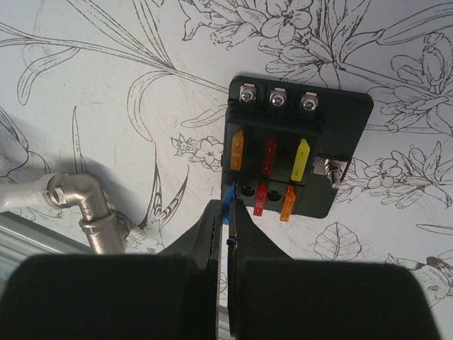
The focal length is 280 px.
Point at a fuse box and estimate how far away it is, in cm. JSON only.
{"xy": [293, 134], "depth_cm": 13.2}
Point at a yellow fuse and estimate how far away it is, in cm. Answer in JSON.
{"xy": [302, 152], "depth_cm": 13.2}
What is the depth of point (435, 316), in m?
0.235
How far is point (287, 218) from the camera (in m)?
0.154
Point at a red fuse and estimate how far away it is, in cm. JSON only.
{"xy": [260, 201], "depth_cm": 15.5}
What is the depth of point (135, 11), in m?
0.131
